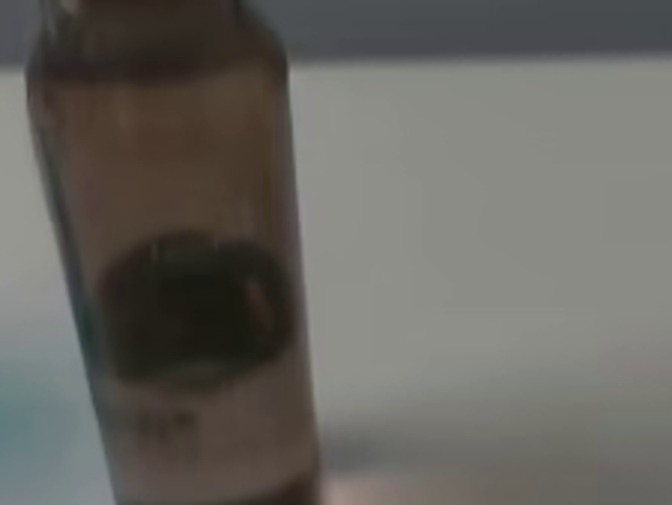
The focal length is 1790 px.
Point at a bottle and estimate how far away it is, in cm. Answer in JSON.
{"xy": [171, 231], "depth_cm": 43.9}
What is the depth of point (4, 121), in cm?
72.2
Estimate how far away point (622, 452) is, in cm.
55.5
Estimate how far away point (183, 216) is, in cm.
43.6
